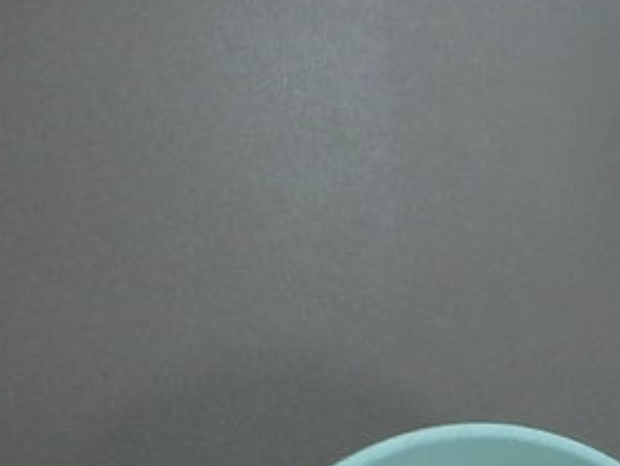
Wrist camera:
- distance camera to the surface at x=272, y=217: 11 inches
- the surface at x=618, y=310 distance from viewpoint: 12 inches
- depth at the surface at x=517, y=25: 13 inches
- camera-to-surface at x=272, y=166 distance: 11 inches
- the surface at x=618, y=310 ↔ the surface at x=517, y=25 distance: 4 inches
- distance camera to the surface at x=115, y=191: 10 inches
